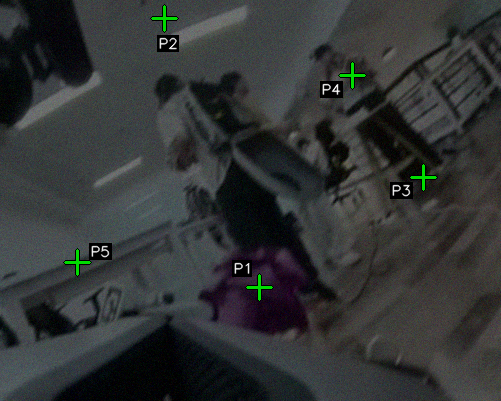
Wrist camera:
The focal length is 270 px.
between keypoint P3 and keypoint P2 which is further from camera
keypoint P2
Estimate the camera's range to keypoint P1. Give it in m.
approx. 0.26 m
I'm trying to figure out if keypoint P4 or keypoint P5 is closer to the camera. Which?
keypoint P5
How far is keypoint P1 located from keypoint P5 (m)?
approx. 0.92 m
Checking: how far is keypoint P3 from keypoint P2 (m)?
approx. 3.81 m
